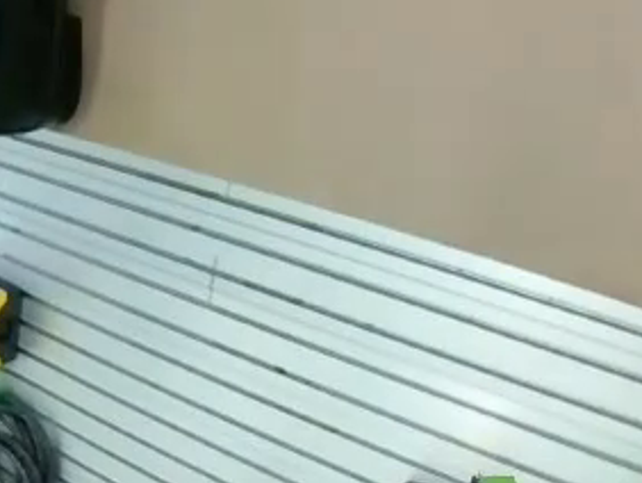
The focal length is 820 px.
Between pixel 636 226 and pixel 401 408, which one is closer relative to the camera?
pixel 636 226

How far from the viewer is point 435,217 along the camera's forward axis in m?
0.42

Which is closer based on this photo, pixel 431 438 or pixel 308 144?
pixel 308 144

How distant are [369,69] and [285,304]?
0.845 ft

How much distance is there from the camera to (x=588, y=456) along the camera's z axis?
542 mm

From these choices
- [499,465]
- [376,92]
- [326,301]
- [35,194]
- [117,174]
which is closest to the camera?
[376,92]

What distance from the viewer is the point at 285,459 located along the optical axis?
0.66m

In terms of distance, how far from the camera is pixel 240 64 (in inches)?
18.21

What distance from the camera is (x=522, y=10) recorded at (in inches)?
15.21

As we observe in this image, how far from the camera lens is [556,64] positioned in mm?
384

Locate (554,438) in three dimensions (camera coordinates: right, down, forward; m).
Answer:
(0.165, 0.135, 0.552)

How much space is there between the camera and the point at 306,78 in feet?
1.46

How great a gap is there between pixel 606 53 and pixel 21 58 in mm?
326

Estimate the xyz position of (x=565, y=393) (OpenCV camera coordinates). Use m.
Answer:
(0.169, 0.102, 0.544)

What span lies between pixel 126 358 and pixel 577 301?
15.74 inches

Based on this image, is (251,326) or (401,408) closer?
(401,408)

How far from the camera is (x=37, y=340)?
775 mm

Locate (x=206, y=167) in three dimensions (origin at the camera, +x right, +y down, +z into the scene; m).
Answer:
(-0.068, -0.044, 0.486)

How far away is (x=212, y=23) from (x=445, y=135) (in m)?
0.15

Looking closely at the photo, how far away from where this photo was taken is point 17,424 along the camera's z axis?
30.85 inches

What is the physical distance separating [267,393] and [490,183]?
1.046 ft

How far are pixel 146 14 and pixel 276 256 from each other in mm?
223

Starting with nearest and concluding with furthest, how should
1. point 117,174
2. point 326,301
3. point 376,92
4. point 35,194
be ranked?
point 376,92
point 326,301
point 117,174
point 35,194
